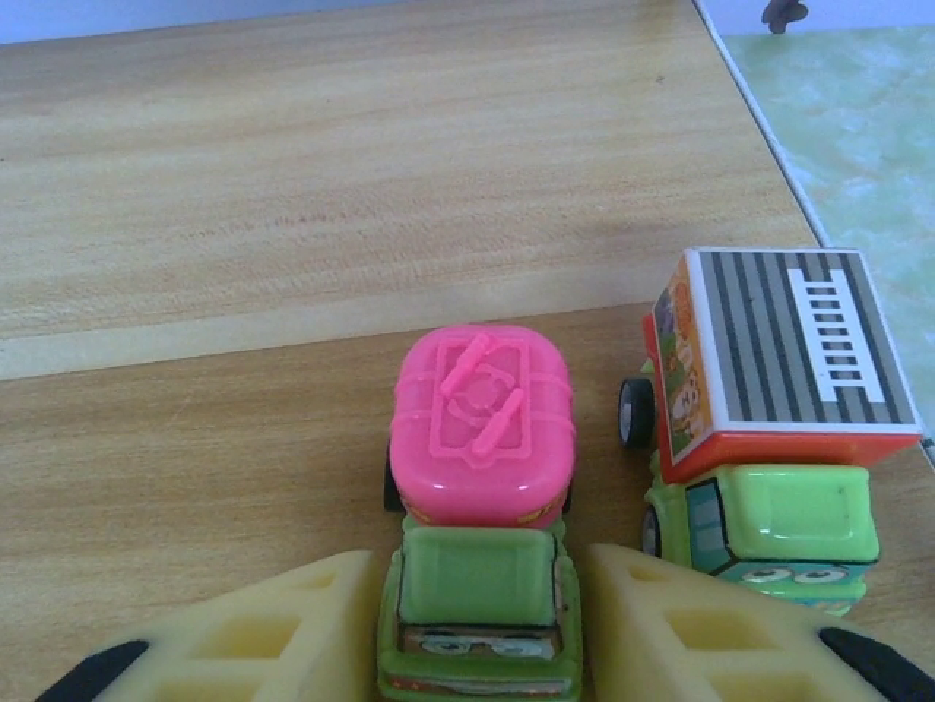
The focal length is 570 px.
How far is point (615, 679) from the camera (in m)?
0.073
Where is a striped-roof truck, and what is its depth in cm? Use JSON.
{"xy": [775, 388], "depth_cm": 7.3}
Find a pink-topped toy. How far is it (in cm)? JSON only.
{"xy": [482, 430], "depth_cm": 7.4}
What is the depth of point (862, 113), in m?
0.372
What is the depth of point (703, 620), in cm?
6.7
